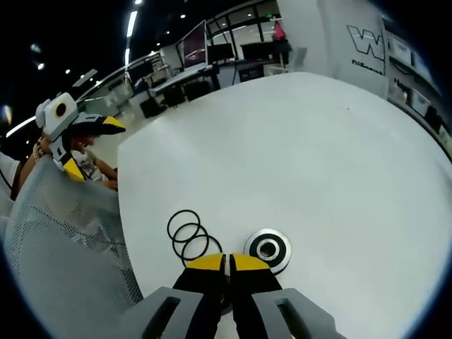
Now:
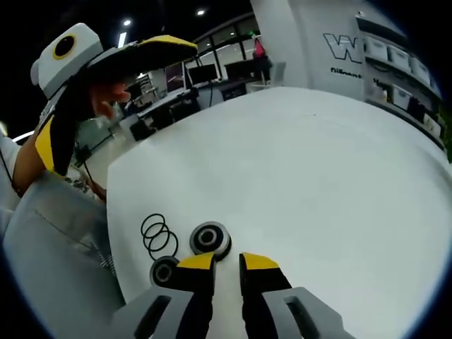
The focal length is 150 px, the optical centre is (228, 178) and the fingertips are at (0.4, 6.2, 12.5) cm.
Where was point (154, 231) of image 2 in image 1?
[185, 234]
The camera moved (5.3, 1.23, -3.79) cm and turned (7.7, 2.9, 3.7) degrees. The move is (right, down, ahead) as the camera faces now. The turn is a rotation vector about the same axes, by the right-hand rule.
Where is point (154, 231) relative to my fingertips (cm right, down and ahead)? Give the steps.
In image 1: (185, 234)
Lens distortion: too large to triangulate
Depth: about 18.2 cm
Right of the camera: about -10.3 cm
Down from the camera: about 7.4 cm
Offset = (right, down, depth) - fingertips = (-10.3, 7.4, 18.2) - (0.4, 6.2, 12.5) = (-10.7, 1.2, 5.7) cm
If I closed now, would that point be between the fingertips? no
